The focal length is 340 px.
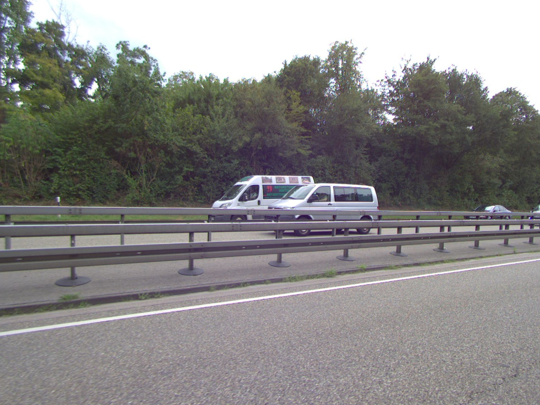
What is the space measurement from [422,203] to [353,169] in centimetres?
1207

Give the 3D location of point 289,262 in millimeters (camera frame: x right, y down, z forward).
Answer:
(435, 1302, 7529)

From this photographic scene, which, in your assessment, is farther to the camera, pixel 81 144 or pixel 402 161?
pixel 402 161

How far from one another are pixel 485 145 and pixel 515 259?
34.3m

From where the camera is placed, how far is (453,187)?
1594 inches

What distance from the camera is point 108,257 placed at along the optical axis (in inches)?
225

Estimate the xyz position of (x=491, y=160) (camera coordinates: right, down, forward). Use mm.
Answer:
(29623, -5474, 43993)

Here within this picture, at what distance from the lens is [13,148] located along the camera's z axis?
19.9 meters

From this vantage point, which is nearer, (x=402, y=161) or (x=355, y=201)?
(x=355, y=201)

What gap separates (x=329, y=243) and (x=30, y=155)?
20.1 metres

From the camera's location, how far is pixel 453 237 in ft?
33.8

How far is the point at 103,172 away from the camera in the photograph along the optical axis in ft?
69.3

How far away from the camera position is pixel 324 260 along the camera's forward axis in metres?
7.87

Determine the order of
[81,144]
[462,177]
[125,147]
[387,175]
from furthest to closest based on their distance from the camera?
1. [462,177]
2. [387,175]
3. [125,147]
4. [81,144]

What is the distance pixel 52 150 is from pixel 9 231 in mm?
17926

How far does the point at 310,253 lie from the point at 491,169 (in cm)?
4911

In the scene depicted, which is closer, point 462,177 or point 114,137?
point 114,137

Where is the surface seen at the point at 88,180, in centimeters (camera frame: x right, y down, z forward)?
(-1094, -130, 2069)

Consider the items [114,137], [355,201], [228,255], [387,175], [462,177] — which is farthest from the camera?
[462,177]

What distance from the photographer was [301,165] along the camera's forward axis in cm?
2814

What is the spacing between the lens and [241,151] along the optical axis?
2566cm

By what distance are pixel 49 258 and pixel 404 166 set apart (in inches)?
1371

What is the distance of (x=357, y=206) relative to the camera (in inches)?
522
